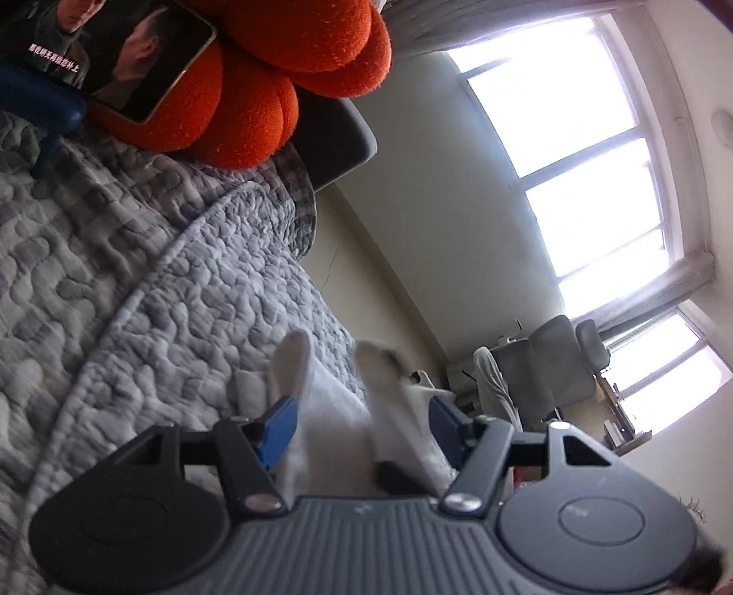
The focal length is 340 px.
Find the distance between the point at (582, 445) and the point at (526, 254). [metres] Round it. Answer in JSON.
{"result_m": 2.26}
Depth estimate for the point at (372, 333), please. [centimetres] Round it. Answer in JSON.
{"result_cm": 166}
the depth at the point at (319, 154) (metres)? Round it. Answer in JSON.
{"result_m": 0.47}
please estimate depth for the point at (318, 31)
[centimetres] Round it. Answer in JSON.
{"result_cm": 19}
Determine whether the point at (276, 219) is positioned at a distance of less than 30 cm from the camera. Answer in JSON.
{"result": false}
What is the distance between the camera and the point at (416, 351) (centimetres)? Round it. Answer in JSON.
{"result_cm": 213}
